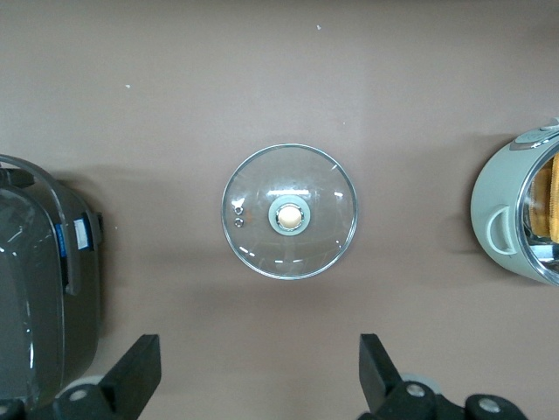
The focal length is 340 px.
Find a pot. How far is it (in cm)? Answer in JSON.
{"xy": [503, 224], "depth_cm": 49.1}
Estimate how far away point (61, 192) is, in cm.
46.4
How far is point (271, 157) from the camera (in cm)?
59.1
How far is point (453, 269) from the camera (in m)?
0.61
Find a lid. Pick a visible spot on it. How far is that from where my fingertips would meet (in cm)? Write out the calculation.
Where the fingertips would meet: at (260, 342), depth ≈ 16.4 cm
Lid: at (289, 213), depth ≈ 54.6 cm
Forward = object depth - fingertip depth = 54.6 - 16.4 = 38.2 cm
Right of the fingertips ≈ 2.2 cm
Down from the fingertips ≈ -6.3 cm
Distance = sqrt(forward^2 + right^2 + down^2) = sqrt(38.2^2 + 2.2^2 + (-6.3)^2) = 38.8 cm
